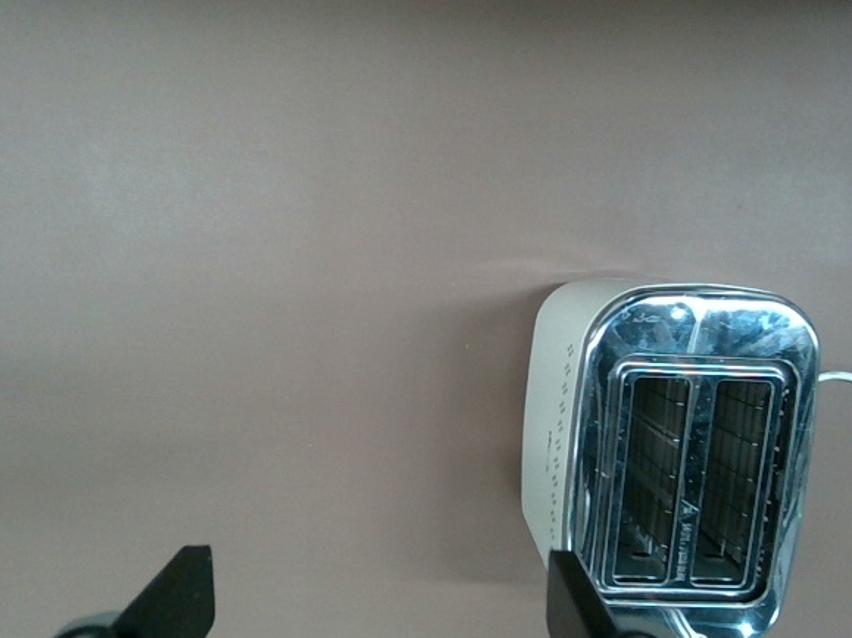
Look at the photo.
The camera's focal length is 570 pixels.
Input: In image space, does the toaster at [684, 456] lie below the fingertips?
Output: No.
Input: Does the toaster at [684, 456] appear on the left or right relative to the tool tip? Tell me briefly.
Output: Right!
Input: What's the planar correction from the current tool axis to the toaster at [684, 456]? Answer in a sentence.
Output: Shift 178 mm to the right and 27 mm down.
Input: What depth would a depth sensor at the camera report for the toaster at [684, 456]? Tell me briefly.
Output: Somewhere near 359 mm.
